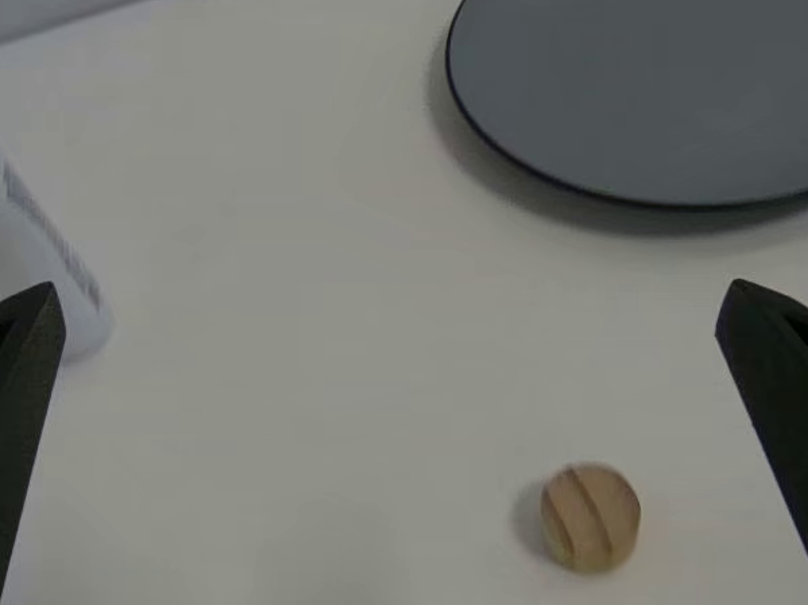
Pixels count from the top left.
The distance between the camera and the small wooden disc at column 591, row 516 comes out to 11 inches.
